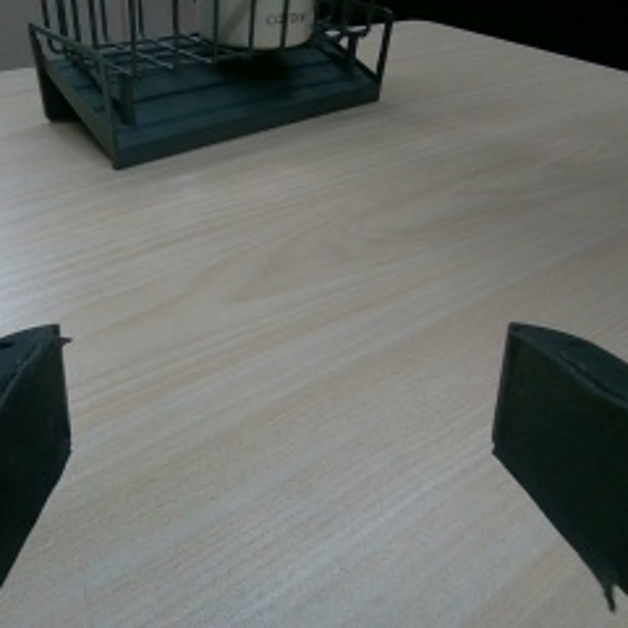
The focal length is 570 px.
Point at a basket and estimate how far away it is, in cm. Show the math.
Location: (208, 71)
Endpoints: (40, 85), (380, 85)
Span in pixels = 380 - 40 = 340 px
Physical span ≈ 24.5 cm
Distance = focal length * physical span / span in pixels = 570 * 24.5 / 340 = 41.1 cm
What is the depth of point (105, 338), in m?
0.21
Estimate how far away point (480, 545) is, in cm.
15.4
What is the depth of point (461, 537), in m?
0.15
